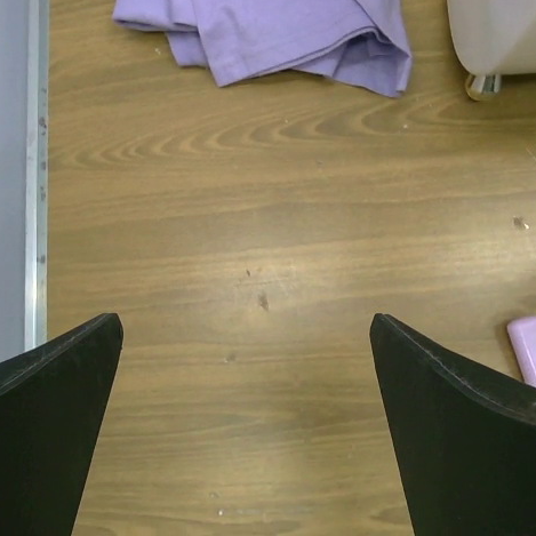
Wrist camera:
What about the purple cloth at pixel [343, 33], within 190 mm of the jaw tips?
no
Which way should the end effector shift to line up with the purple marker at pixel [533, 346], left or right?
right
Given the gripper's current pointing direction, how far ahead of the fingertips is the purple marker at pixel [533, 346] (mm)?
around 66 mm
